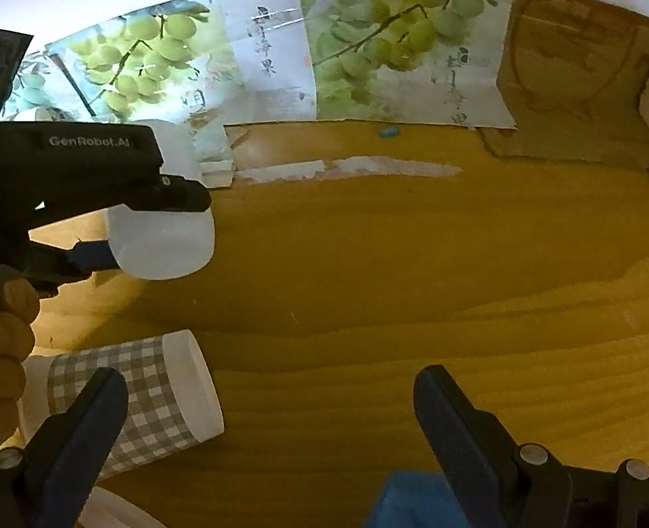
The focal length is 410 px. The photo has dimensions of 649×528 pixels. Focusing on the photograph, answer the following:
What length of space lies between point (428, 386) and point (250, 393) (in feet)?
0.384

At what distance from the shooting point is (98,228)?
262mm

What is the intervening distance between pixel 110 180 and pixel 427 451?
0.605 ft

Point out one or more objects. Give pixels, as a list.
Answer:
- checked paper cup (135, 408)

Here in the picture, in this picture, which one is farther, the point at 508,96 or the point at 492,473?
the point at 508,96

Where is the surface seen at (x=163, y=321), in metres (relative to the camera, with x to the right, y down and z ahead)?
(-0.093, 0.034, 0.223)

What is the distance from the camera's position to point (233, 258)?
0.788 ft

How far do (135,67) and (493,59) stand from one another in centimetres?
28.9

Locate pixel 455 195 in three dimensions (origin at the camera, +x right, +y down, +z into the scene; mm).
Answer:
(84, -43, 251)

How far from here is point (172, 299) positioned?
229 mm

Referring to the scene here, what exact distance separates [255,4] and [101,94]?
16.2 centimetres

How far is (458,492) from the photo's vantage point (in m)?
0.084

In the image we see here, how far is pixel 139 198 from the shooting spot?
0.559 feet

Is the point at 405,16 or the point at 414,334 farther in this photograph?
the point at 405,16

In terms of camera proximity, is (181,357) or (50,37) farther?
(50,37)

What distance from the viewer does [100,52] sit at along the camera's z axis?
0.259 meters

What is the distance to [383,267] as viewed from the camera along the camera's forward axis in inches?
9.03

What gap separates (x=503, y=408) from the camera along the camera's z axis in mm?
184
